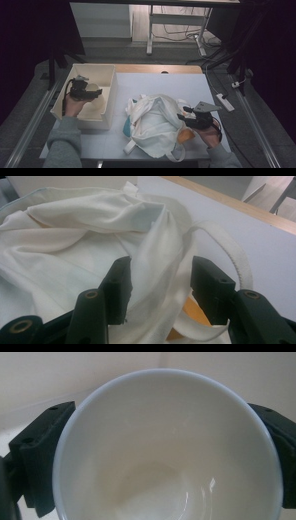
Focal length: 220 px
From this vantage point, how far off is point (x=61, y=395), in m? approx. 0.230 metres
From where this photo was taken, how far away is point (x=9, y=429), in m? approx. 0.212 metres
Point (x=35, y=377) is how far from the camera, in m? approx. 0.202 metres
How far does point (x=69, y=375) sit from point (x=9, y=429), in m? approx. 0.080 metres
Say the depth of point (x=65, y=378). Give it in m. approx. 0.216 metres
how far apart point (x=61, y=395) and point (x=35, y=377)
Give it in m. approx. 0.034 metres
